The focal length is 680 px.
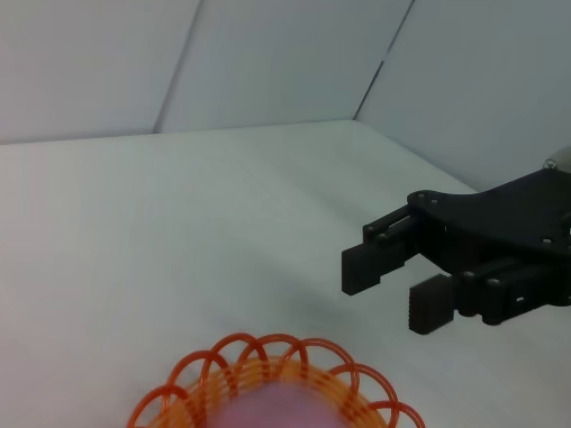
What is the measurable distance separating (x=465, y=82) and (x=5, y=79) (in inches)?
23.51

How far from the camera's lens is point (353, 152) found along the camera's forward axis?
0.844 metres

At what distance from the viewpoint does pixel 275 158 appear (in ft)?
2.374

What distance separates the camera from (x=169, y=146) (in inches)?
25.26

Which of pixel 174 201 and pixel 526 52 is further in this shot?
pixel 526 52

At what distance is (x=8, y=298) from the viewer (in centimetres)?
39.0

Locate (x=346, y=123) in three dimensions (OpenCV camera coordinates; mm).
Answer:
(85, -126, 946)

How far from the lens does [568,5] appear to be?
0.806 metres

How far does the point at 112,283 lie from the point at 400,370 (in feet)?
0.668

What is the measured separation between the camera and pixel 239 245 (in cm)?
53.6

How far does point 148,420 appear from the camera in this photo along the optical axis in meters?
0.345

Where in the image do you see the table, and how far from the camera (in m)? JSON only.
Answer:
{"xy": [263, 221], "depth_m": 0.586}

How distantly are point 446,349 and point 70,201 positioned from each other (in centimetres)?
30.0

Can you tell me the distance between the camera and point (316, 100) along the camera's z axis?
84.8 centimetres

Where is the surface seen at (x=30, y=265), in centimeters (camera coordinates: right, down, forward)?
(-15.4, 3.1, 42.0)

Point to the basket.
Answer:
(179, 400)

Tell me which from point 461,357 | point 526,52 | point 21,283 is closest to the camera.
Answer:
point 21,283

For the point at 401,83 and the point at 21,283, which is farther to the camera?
the point at 401,83

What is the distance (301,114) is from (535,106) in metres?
0.290
